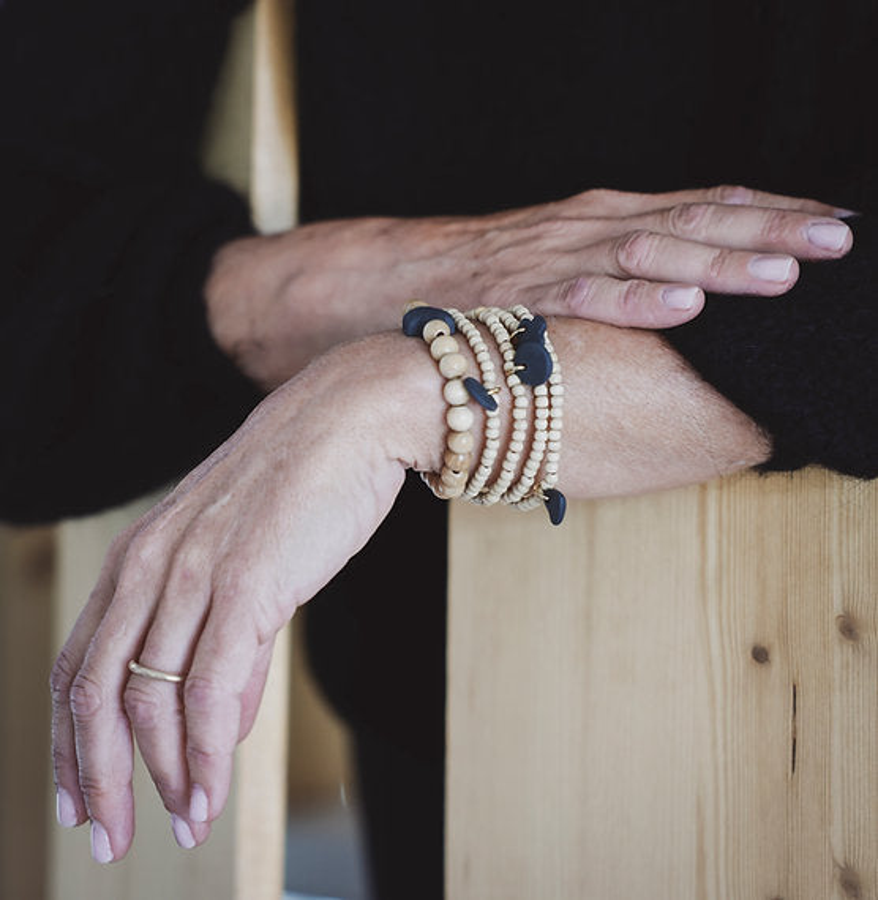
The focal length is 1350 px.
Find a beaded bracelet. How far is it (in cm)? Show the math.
Location: (460, 419)
Edges: (472, 310), (523, 509)
Size in the image = √((523 - 472)² + (509 - 310)²) = 205 px
Actual size ≈ 6.6 cm
Distance from the camera = focal length × actual size / size in the image = 1350 × 6.6 / 205 = 43.5 cm
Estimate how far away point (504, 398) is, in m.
0.433
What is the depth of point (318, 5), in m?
0.597
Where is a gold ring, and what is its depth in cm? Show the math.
Location: (153, 673)
Edges: (128, 665), (182, 679)
Size in the image = √((182 - 128)² + (679 - 665)²) = 56 px
Actual size ≈ 1.7 cm
Distance from the camera = focal length × actual size / size in the image = 1350 × 1.7 / 56 = 41.0 cm
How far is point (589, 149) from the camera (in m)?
0.530
